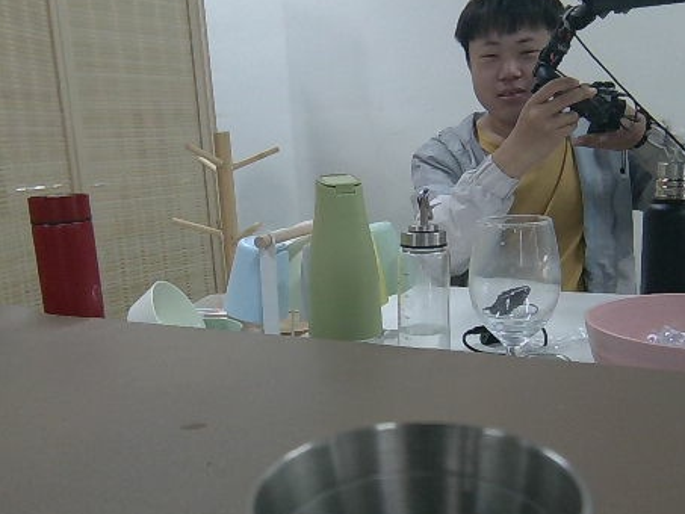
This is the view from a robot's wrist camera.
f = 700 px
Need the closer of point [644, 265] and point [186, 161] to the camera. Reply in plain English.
Point [644, 265] is the nearer one.
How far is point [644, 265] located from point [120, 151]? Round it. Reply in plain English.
It comes to 1.3m.
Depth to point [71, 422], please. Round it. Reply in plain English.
0.4m from the camera.
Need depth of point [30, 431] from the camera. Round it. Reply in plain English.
0.4m or so.
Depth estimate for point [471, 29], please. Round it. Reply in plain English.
1.3m from the camera.
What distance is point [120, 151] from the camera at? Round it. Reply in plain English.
Its depth is about 1.7m.
